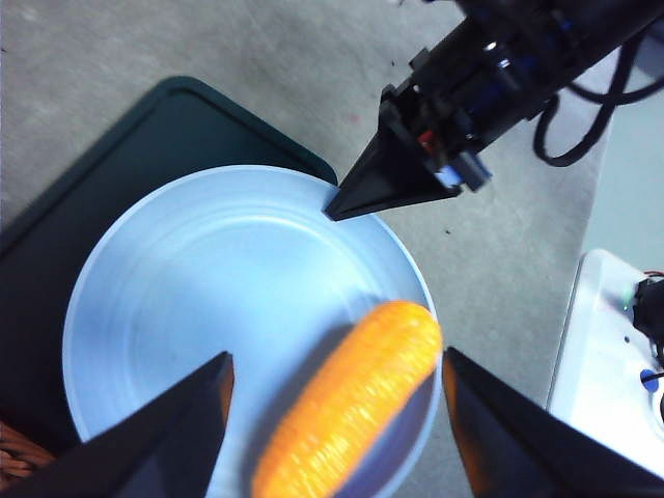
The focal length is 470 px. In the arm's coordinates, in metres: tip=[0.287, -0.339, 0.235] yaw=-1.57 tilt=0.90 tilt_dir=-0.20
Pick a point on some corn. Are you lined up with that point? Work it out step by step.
Corn: pixel (348, 406)
Going straight down, the gripper lands at: (277, 438)
Offset right in the image ≈ 0.034 m
Offset up in the image ≈ 0.015 m
Image right, in the arm's axes = (cos(yaw), sin(yaw)) = (cos(-1.57), sin(-1.57)) = (0.001, -1.000)
Image up, in the arm's axes = (-sin(yaw), cos(yaw)) = (1.000, 0.001)
Move = offset right × image right + offset up × image up = 0.034 × (0.001, -1.000) + 0.015 × (1.000, 0.001) = (0.015, -0.034) m
Goal = tip + move = (0.287, -0.339) + (0.015, -0.034) = (0.302, -0.373) m
Length of the move = √(0.015² + (-0.034)²) = 0.037 m
Lined up (within 0.02 m)? 0.037 ≥ 0.02, so no
